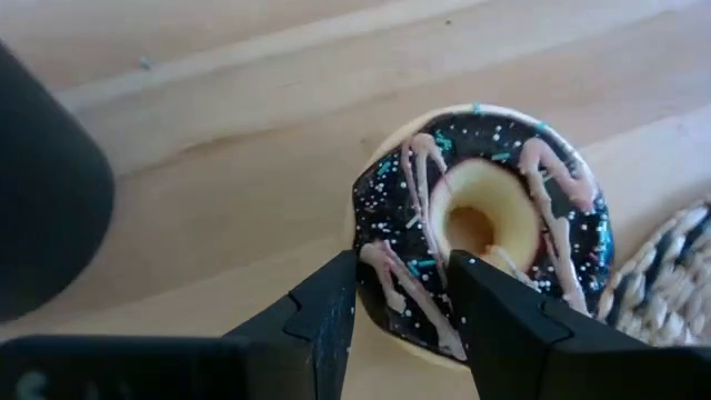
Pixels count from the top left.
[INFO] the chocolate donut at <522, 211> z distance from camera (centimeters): 10.9
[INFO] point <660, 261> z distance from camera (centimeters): 12.9
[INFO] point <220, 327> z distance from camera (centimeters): 12.2
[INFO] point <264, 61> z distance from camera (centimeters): 15.0
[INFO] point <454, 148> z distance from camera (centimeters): 11.1
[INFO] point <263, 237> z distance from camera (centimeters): 13.1
